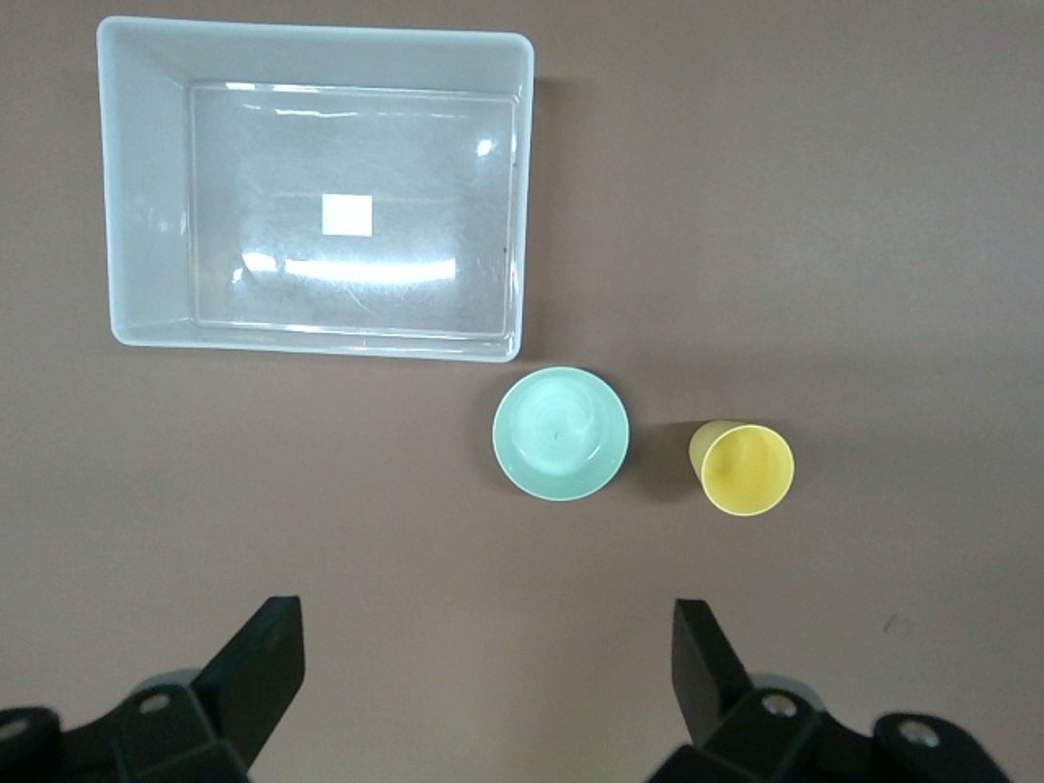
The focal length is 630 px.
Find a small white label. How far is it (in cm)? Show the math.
Location: (346, 212)
Edges: (322, 215), (371, 215)
Span in pixels = 371 − 322 = 49 px
True span ≈ 4.4 cm
Depth = focal length × true span ÷ span in pixels = 630 × 4.4 ÷ 49 = 56.6 cm
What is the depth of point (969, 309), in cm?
58.0
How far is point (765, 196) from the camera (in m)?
0.57
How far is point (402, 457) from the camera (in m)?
0.60
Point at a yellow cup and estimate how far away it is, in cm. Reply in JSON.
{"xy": [741, 460], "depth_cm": 58.1}
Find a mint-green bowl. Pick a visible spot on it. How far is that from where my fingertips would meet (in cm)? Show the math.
Where the fingertips would meet: at (487, 637), depth ≈ 16.4 cm
Mint-green bowl: at (560, 423), depth ≈ 59.8 cm
Ahead = object depth − fingertip depth = 59.8 − 16.4 = 43.4 cm
Right of the fingertips ≈ 4.2 cm
Down from the fingertips ≈ -3.9 cm
Distance = √(ahead² + right² + down²) = √(43.4² + 4.2² + (-3.9)²) = 43.8 cm
